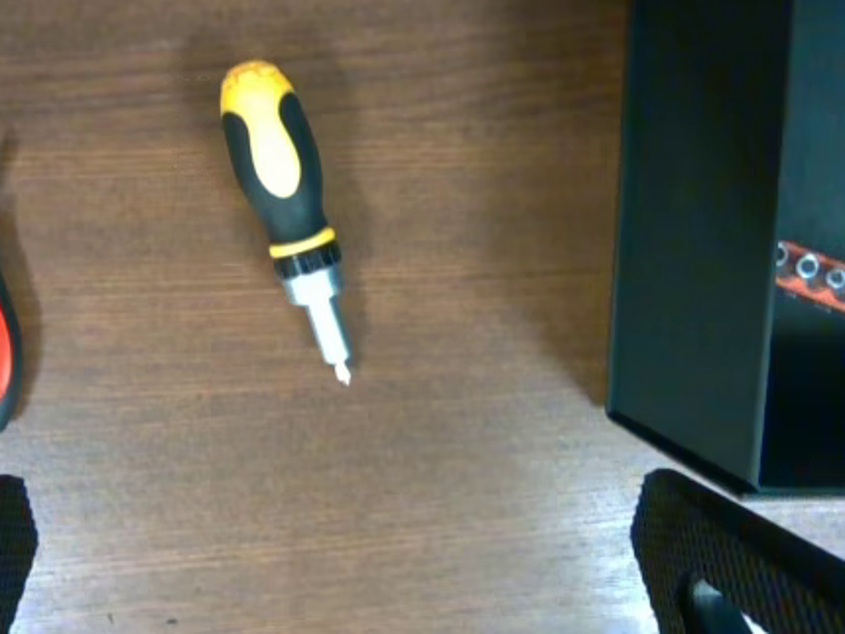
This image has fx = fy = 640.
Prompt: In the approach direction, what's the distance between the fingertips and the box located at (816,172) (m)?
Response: 0.175 m

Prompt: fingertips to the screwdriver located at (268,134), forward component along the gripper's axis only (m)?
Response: 0.141 m

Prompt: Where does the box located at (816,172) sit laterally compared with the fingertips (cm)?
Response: 19.1 cm to the right

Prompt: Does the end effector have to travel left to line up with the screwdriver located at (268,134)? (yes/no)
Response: yes

